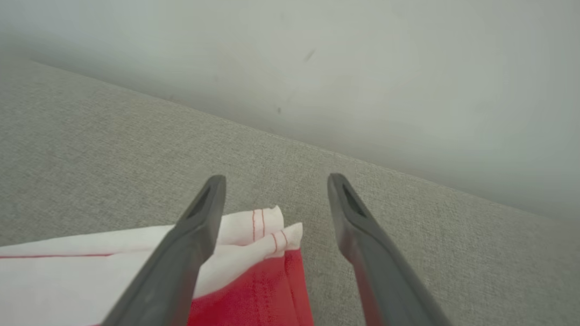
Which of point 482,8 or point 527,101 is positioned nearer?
point 482,8

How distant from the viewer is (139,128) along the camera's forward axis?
0.679ft

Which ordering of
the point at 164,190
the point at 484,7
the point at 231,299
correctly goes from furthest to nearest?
the point at 484,7 → the point at 164,190 → the point at 231,299

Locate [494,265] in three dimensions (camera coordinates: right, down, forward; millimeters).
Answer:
(128, 64, 158)

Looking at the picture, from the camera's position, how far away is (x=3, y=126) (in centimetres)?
19.4

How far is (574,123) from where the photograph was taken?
0.796 feet

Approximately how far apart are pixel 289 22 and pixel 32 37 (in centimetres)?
43.6

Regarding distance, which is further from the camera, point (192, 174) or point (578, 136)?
point (578, 136)

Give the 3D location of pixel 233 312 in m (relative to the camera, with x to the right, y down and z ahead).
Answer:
(-0.029, 0.077, 0.132)

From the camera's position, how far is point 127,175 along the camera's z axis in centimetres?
17.6

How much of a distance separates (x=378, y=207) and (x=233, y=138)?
12.1 centimetres

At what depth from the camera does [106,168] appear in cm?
17.8

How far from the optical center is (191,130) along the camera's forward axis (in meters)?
0.211

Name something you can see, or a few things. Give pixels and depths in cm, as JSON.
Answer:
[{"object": "pale wall", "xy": [372, 42], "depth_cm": 25.5}]

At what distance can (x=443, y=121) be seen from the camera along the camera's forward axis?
290 mm

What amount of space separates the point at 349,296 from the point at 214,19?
0.970ft

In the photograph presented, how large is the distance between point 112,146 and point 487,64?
1.047 ft

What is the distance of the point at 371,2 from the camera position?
0.756 feet
